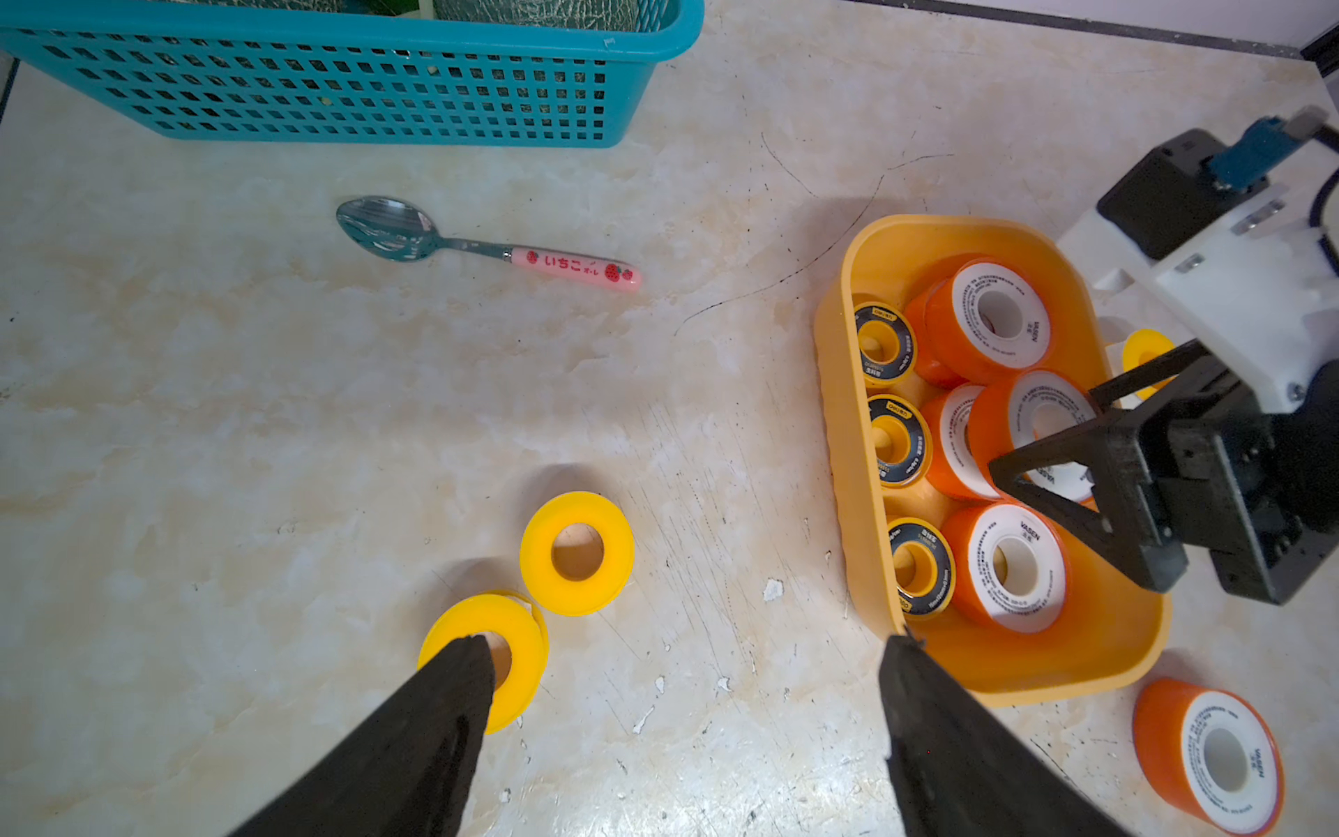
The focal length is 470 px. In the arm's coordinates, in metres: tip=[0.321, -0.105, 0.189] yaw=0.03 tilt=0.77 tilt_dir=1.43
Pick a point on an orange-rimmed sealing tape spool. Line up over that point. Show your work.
Orange-rimmed sealing tape spool: at (1206, 748)
Where the gripper would land: (626, 592)
Offset right in the picture ≈ 0.336 m
Offset up in the picture ≈ -0.085 m
Picture right, in the arm's axes = (cos(yaw), sin(yaw)) = (cos(0.03), sin(0.03)) = (1.000, 0.030)
Picture up, in the arm's axes = (-sin(yaw), cos(yaw)) = (-0.030, 1.000)
Move = offset right × picture right + offset up × picture up = 0.336 × (1.000, 0.030) + (-0.085) × (-0.030, 1.000) = (0.339, -0.075) m
Goal = tip + move = (0.321, -0.105) + (0.339, -0.075) = (0.660, -0.180) m
Distance to move = √(0.339² + (-0.075)²) = 0.347 m
Already lined up (within 0.02 m)? 0.347 ≥ 0.02, so no
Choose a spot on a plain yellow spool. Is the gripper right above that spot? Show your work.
Plain yellow spool: at (574, 597)
Where the gripper would land: (626, 592)
Offset right in the picture ≈ -0.027 m
Offset up in the picture ≈ 0.001 m
Picture right, in the arm's axes = (cos(yaw), sin(yaw)) = (cos(0.03), sin(0.03)) = (1.000, 0.030)
Picture up, in the arm's axes = (-sin(yaw), cos(yaw)) = (-0.030, 1.000)
Move = offset right × picture right + offset up × picture up = -0.027 × (1.000, 0.030) + 0.001 × (-0.030, 1.000) = (-0.027, 0.000) m
Goal = tip + move = (0.321, -0.105) + (-0.027, 0.000) = (0.294, -0.105) m
Distance to move = √((-0.027)² + 0.000²) = 0.027 m
Lined up (within 0.02 m)? 0.027 ≥ 0.02, so no
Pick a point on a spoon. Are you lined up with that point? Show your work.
Spoon: at (388, 224)
Where the gripper would land: (626, 592)
Offset right in the picture ≈ -0.142 m
Offset up in the picture ≈ 0.190 m
Picture right, in the arm's axes = (cos(yaw), sin(yaw)) = (cos(0.03), sin(0.03)) = (1.000, 0.030)
Picture up, in the arm's axes = (-sin(yaw), cos(yaw)) = (-0.030, 1.000)
Move = offset right × picture right + offset up × picture up = -0.142 × (1.000, 0.030) + 0.190 × (-0.030, 1.000) = (-0.148, 0.186) m
Goal = tip + move = (0.321, -0.105) + (-0.148, 0.186) = (0.173, 0.081) m
Distance to move = √((-0.148)² + 0.186²) = 0.238 m
Lined up (within 0.02 m)? 0.238 ≥ 0.02, so no
